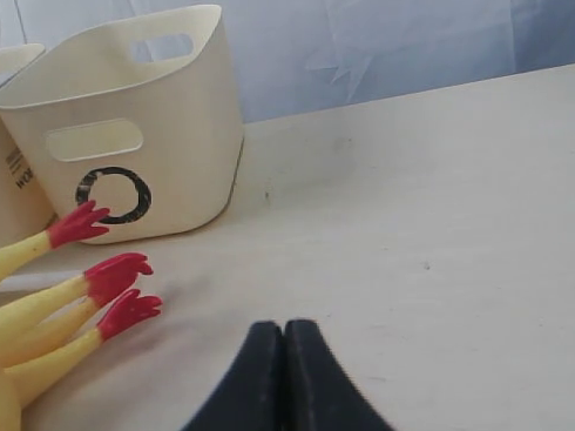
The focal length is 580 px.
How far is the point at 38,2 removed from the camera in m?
0.769

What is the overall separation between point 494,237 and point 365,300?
0.108m

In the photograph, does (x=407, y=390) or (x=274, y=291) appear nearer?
(x=407, y=390)

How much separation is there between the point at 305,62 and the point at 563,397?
1.909ft

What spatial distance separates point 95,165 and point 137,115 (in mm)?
62

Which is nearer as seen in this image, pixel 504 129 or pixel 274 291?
pixel 274 291

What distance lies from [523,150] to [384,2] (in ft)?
1.051

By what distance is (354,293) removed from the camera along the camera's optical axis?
0.400m

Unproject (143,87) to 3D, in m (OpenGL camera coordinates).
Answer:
(-0.107, 0.095, -0.428)

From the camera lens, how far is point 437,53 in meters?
0.761

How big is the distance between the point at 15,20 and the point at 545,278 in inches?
29.07

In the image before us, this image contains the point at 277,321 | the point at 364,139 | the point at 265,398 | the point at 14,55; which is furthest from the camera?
the point at 14,55

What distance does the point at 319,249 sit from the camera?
448mm

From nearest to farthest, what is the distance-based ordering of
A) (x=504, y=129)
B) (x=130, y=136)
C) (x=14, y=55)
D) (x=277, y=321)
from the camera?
(x=277, y=321)
(x=130, y=136)
(x=504, y=129)
(x=14, y=55)

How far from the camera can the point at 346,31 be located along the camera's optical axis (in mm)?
757

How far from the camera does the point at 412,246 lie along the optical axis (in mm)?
429

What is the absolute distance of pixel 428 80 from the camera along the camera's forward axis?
784 mm

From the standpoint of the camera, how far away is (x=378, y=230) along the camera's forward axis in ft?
1.486

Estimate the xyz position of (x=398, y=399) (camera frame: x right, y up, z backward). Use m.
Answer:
(0.061, -0.101, -0.321)

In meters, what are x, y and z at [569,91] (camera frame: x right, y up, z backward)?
(0.281, 0.124, -0.581)

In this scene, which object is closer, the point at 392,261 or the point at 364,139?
the point at 392,261

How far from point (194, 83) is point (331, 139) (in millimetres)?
186

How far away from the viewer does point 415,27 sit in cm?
74.5
